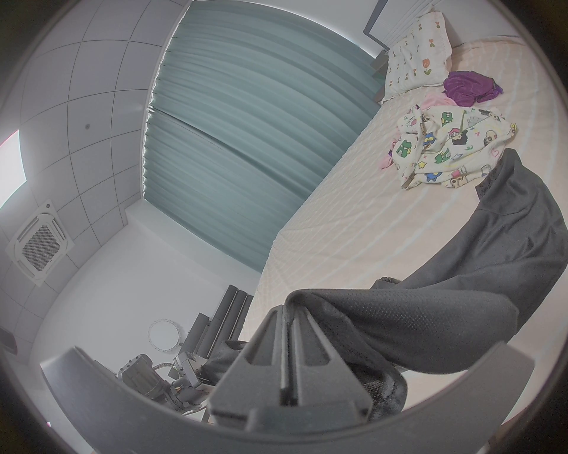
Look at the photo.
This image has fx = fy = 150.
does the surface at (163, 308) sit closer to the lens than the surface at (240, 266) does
Yes

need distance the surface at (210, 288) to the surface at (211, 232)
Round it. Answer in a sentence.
The distance from the surface at (210, 288) to the surface at (211, 232) is 1.0 metres.

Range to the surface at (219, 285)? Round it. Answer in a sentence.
Relative to the camera, the surface at (219, 285) sits at a depth of 2.5 metres.

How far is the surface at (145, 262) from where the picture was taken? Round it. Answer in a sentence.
The distance between the camera and the surface at (145, 262) comes out to 2.0 metres.

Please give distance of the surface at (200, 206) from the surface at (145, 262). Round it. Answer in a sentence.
A straight line from the surface at (200, 206) to the surface at (145, 262) would be 1.4 metres long.

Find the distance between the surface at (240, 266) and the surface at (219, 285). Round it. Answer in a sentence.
The surface at (240, 266) and the surface at (219, 285) sit about 0.5 metres from each other.

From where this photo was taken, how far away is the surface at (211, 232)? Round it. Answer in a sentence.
In this image, the depth of the surface at (211, 232) is roughly 2.5 metres.

